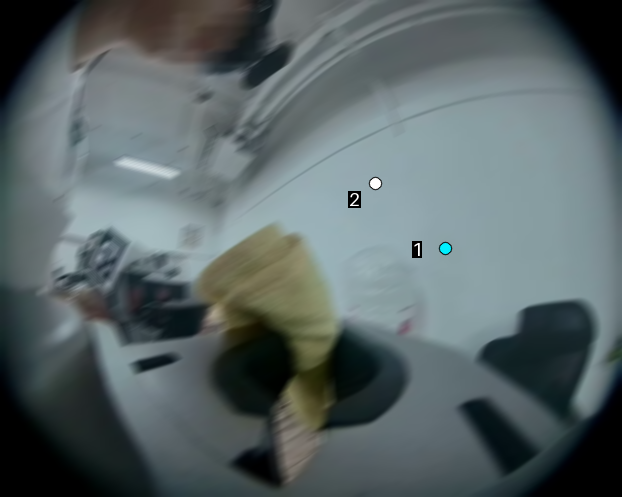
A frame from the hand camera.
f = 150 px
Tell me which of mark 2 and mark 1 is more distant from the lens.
Mark 2.
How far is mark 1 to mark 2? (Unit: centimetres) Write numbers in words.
Forty-seven centimetres.
